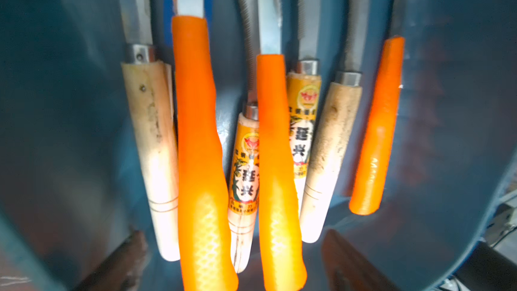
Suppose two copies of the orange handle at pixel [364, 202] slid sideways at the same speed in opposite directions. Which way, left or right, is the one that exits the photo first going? right
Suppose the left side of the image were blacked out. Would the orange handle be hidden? no
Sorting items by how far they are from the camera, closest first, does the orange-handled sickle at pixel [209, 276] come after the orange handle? no
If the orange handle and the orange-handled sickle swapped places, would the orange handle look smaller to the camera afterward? no
